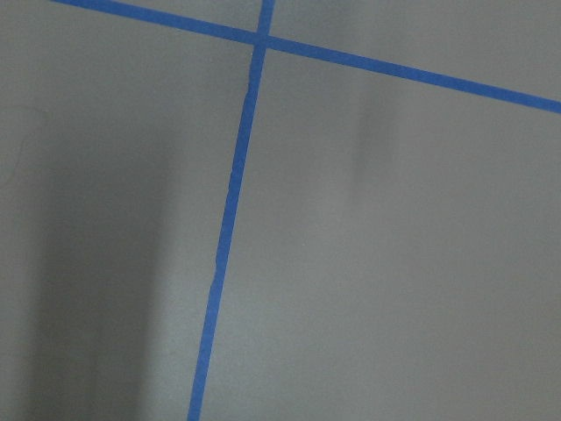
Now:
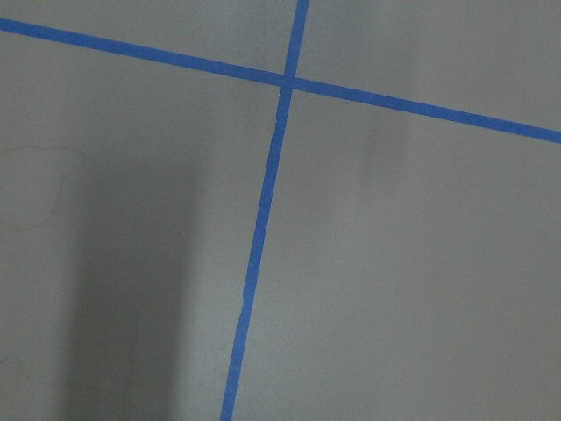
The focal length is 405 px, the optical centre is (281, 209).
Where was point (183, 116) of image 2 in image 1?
[151, 74]
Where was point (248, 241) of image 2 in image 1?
[220, 206]
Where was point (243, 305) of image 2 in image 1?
[215, 272]
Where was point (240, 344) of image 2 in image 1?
[213, 312]
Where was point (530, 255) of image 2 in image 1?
[508, 222]
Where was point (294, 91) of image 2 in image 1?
[267, 50]
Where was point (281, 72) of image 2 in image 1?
[254, 30]
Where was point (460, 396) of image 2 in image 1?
[437, 364]
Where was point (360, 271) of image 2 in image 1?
[336, 237]
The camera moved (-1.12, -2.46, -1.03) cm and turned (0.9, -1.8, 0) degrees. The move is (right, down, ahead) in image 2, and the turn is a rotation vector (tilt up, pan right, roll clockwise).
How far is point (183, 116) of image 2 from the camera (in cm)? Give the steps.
Match in image 1: (151, 74)
Lens distortion: small
Without the rotation = (151, 74) rotated by (-0.9, 1.8, 0) degrees = (166, 82)
Disparity in y = 82 - 116 = -34 px
Pixels from centre = 82 - 209 = -127 px
Depth = (focal length × move down - pixels from centre × move ahead) / disparity = (405 × (-2.46) - (-127) × (-1.03)) / (-34) = (-996.3 - 130.81) / (-34) = -1127.11 / (-34) = 33.2 cm
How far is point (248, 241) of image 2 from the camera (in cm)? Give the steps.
Match in image 1: (220, 206)
Lens distortion: small
Without the rotation = (220, 206) rotated by (-0.9, 1.8, 0) degrees = (233, 212)
Disparity in y = 212 - 241 = -29 px
Pixels from centre = 212 - 209 = 3 px
Depth = (focal length × move down - pixels from centre × move ahead) / disparity = (405 × (-2.46) - 3 × (-1.03)) / (-29) = (-996.3 - (-3.09)) / (-29) = -993.21 / (-29) = 34.2 cm
